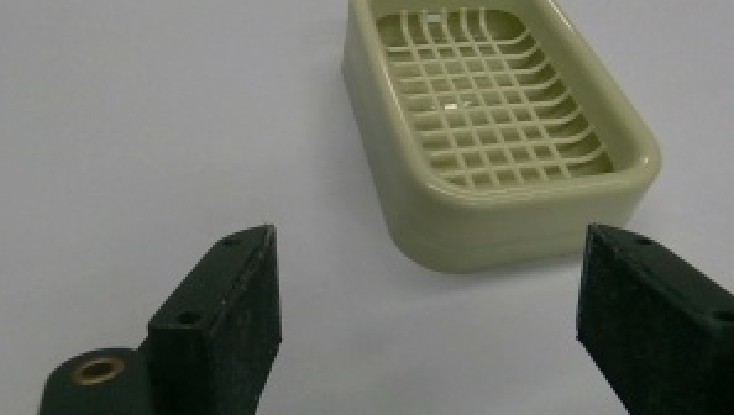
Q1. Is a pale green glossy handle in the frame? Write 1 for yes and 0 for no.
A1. 0

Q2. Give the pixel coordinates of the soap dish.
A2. (495, 122)

